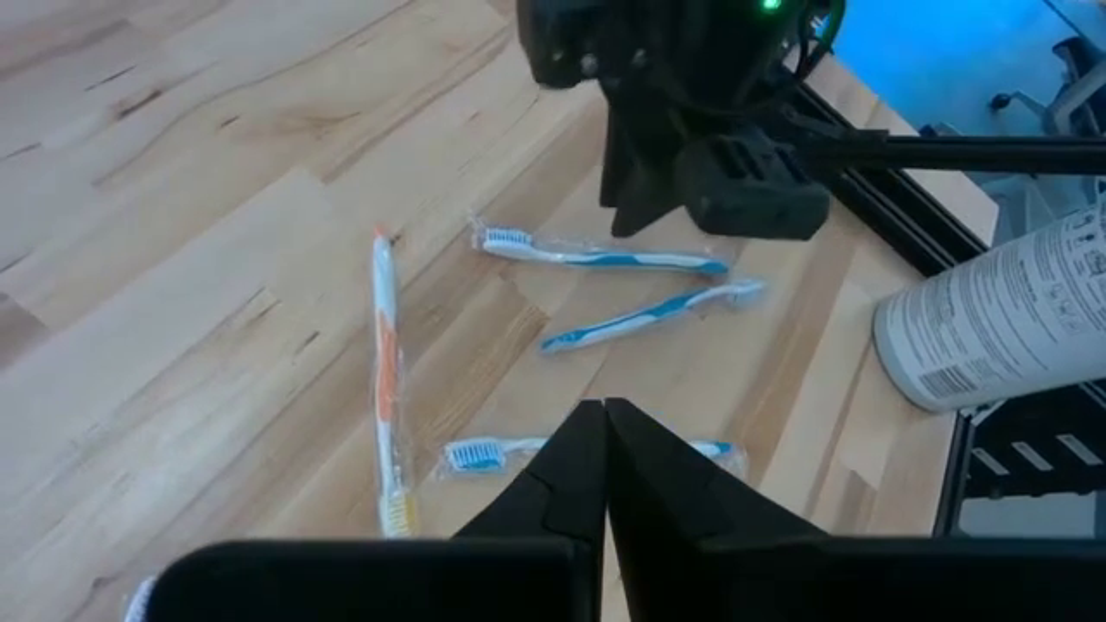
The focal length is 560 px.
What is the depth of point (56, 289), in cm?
26.2
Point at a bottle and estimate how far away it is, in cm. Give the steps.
Pixel: (989, 334)
Edges: (985, 254), (1016, 394)
Apparent span = sqrt((1016 - 985)^2 + (394 - 254)^2) = 143 px
Physical span ≈ 10.0 cm
Distance = focal length * physical span / apparent span = 560 * 10.0 / 143 = 39.2 cm
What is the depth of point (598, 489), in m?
0.07
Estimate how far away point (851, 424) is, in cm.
41.6
